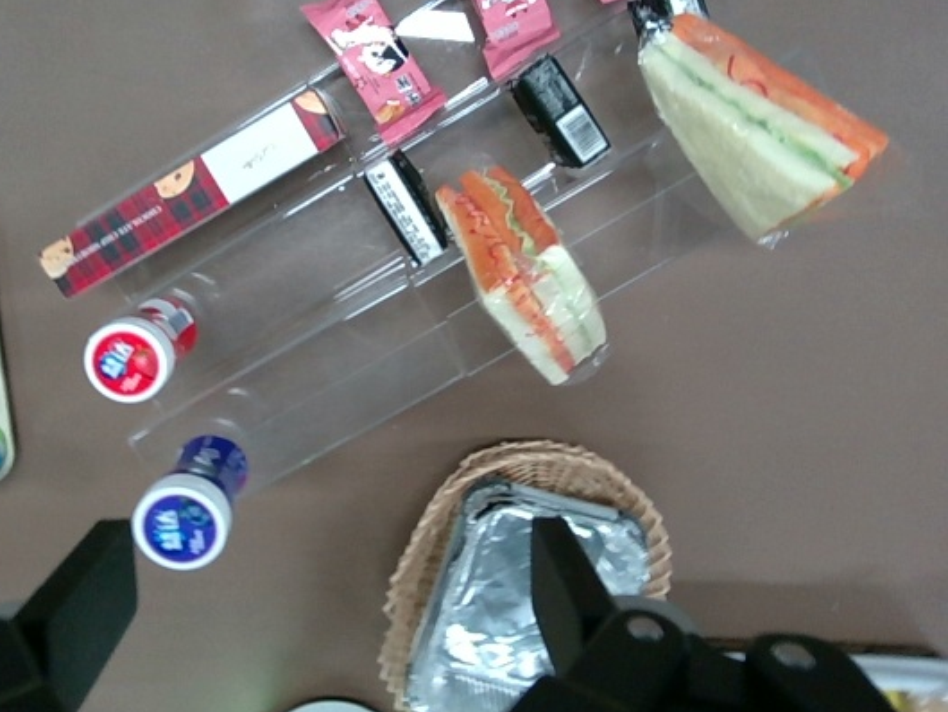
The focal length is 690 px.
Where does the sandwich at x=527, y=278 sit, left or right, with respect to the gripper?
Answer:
Right
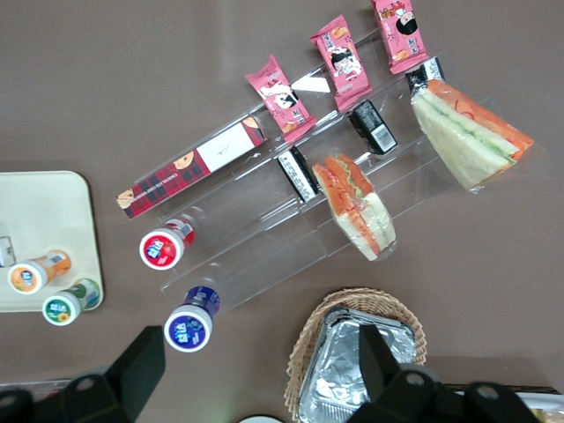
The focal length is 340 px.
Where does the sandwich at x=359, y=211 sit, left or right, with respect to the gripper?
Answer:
Right
